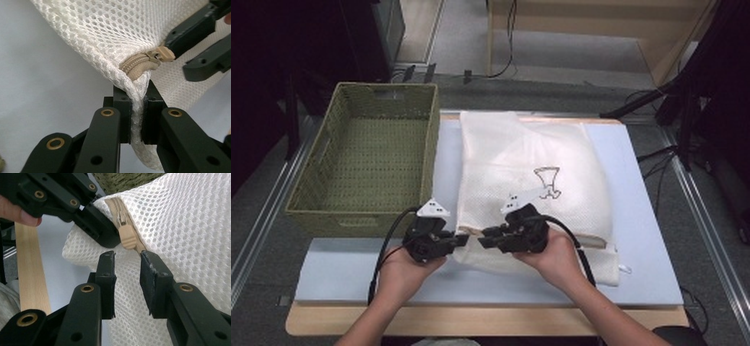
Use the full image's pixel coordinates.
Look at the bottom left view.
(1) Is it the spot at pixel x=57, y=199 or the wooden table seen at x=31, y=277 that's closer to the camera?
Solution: the spot at pixel x=57, y=199
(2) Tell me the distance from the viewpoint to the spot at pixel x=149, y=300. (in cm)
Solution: about 8cm
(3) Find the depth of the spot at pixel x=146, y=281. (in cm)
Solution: about 8cm
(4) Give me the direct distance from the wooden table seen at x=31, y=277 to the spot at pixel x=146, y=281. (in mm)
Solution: about 210mm
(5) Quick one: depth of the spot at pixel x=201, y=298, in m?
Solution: about 0.06m
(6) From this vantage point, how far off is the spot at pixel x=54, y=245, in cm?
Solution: about 24cm
